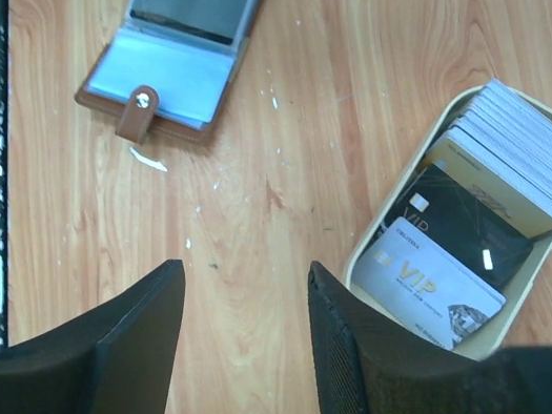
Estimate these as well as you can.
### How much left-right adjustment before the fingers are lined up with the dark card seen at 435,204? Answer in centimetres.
That's 12.4cm right.

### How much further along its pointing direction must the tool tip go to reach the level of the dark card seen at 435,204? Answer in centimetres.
It's 12.0cm.

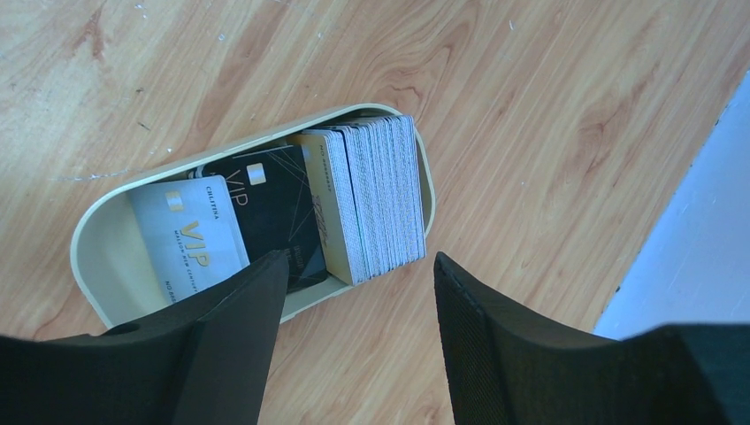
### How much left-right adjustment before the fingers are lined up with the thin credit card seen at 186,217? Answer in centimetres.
That's 9.3cm left.

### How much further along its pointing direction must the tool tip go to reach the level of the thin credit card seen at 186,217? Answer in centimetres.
It's 4.6cm.

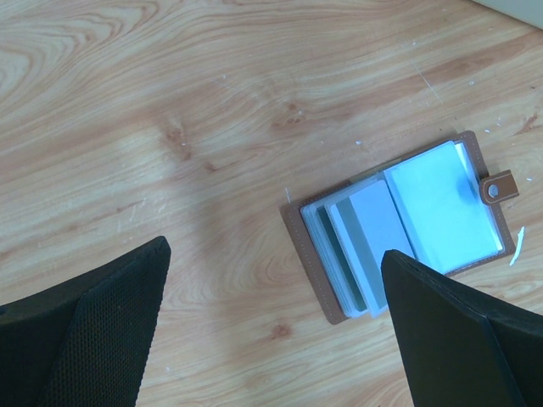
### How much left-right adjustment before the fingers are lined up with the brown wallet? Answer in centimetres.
That's 16.2cm right.

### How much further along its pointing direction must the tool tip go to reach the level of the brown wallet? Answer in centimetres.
It's 10.4cm.

